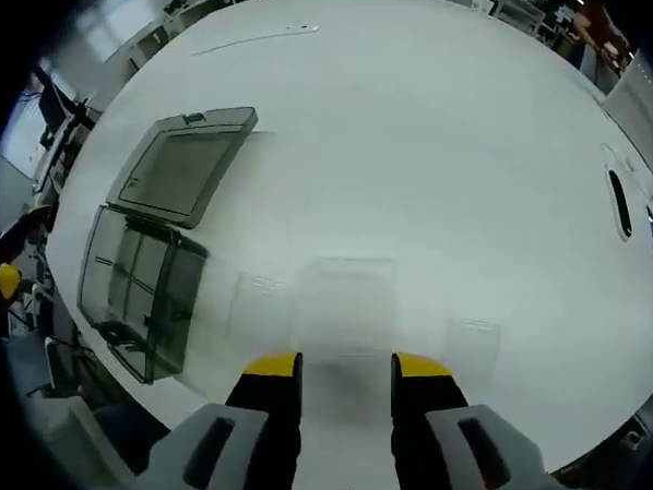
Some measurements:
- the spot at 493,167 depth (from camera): 16 centimeters
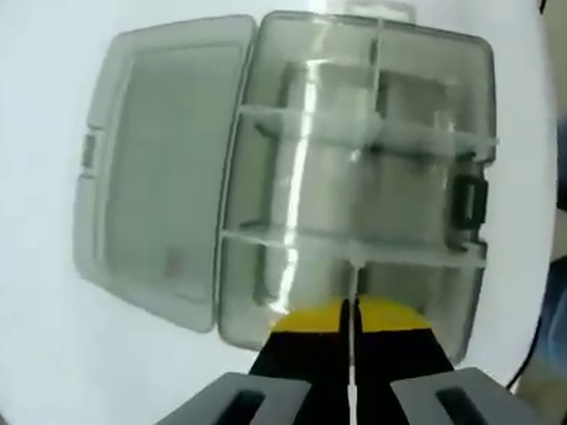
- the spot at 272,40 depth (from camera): 14 centimeters
